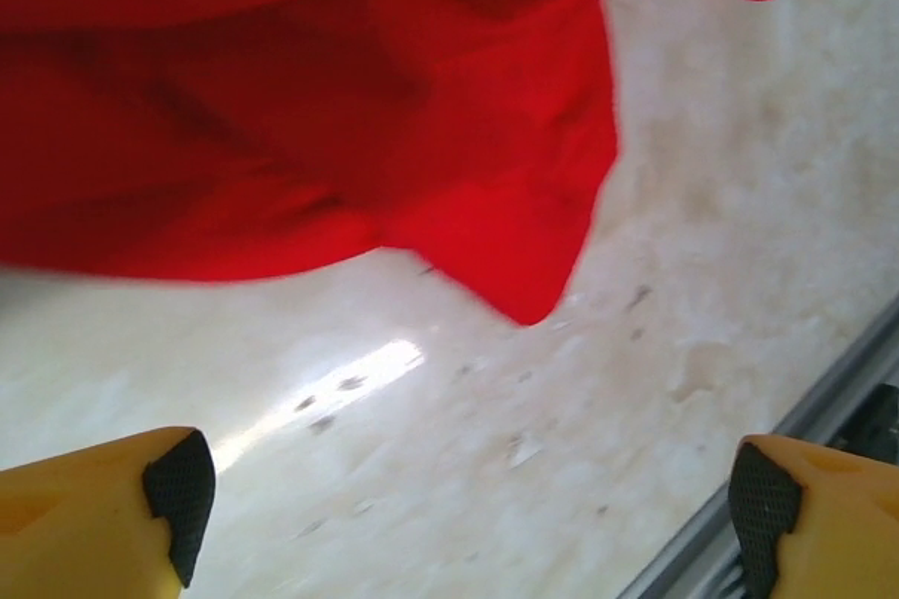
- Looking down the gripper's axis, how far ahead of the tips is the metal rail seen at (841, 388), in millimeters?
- about 234mm
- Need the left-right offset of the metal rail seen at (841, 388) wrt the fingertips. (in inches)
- 9.6in to the right
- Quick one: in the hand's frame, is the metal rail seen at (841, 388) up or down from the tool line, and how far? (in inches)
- 7.0in down
